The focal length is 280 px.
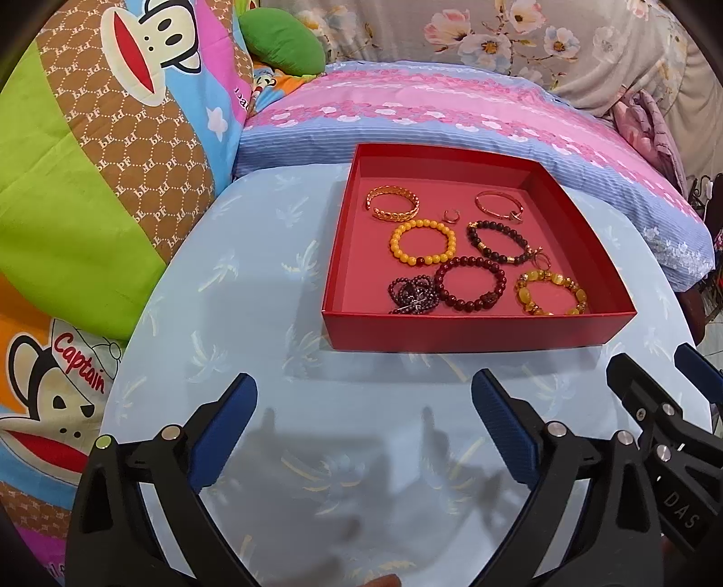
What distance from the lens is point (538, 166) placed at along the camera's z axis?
11.03 inches

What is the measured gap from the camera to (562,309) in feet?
0.66

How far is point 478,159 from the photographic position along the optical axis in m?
0.29

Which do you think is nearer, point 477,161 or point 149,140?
point 149,140

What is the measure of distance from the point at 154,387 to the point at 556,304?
14.01 inches

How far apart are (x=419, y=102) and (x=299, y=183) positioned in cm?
34.4

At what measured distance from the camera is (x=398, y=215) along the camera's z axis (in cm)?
27.0

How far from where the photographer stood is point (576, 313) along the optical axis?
7.65 inches

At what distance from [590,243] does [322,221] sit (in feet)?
0.92

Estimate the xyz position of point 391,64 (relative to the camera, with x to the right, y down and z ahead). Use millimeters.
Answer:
(111, -864, 784)

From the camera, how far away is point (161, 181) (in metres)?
0.24

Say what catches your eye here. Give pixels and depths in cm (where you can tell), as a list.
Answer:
- light blue glass table (270, 316)
- thin gold bangle (499, 206)
- amber bracelet (551, 294)
- green cushion (283, 40)
- gold chain bangle (392, 203)
- red open box (475, 332): 16.0 cm

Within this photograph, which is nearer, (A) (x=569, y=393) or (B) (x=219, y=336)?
(A) (x=569, y=393)

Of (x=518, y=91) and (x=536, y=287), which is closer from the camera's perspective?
(x=536, y=287)

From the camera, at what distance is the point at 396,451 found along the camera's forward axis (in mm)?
151

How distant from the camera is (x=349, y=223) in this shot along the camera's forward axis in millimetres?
249

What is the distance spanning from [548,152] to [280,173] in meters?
0.43

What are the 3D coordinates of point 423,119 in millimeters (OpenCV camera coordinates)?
(103, -291, 393)
